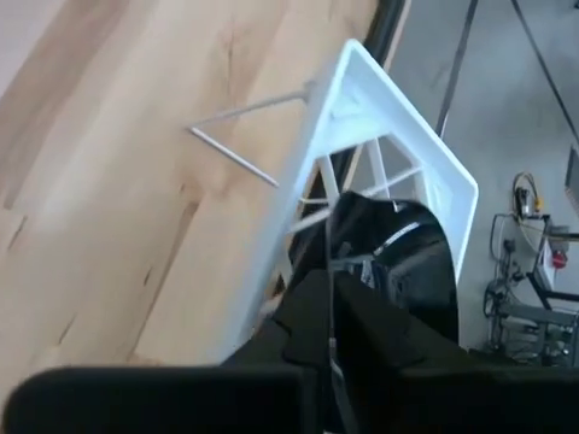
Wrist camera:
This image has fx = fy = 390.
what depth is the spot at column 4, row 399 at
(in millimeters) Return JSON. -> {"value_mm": 216}
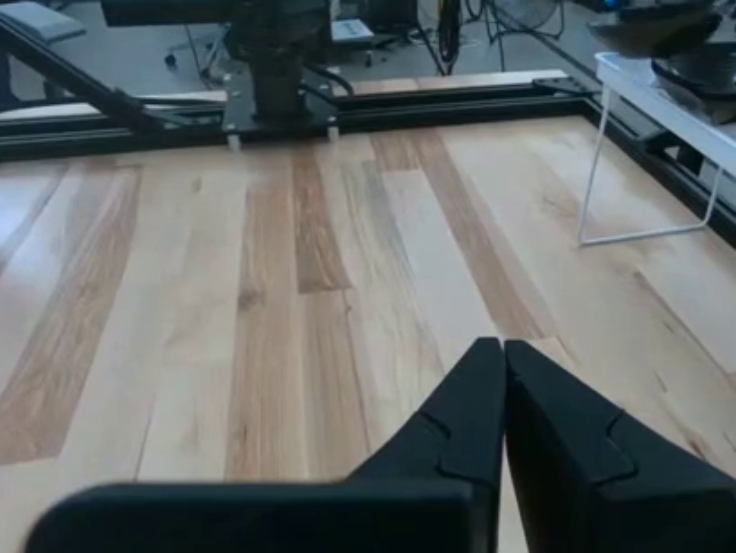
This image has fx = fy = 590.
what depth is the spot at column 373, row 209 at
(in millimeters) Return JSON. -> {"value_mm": 538}
